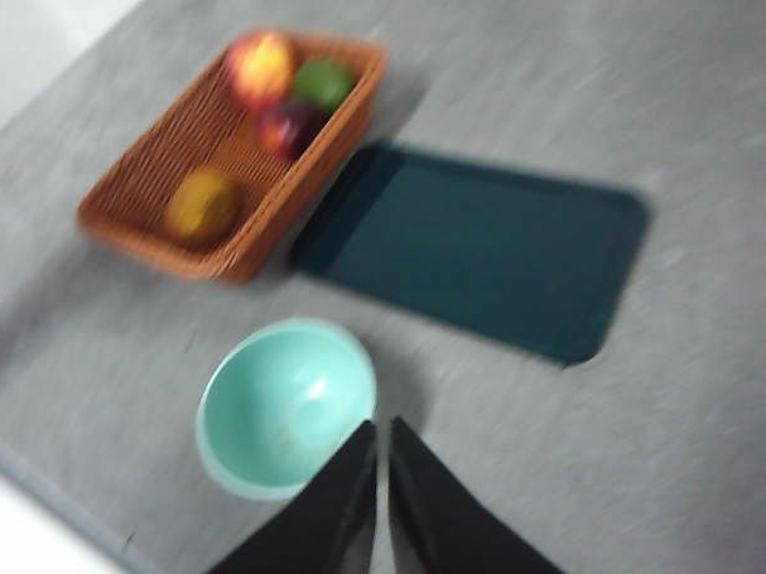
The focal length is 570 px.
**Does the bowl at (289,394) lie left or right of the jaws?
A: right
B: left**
B

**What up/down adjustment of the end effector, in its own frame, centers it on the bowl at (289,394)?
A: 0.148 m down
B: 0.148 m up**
A

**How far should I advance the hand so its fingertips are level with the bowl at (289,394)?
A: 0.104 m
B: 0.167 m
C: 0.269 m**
C

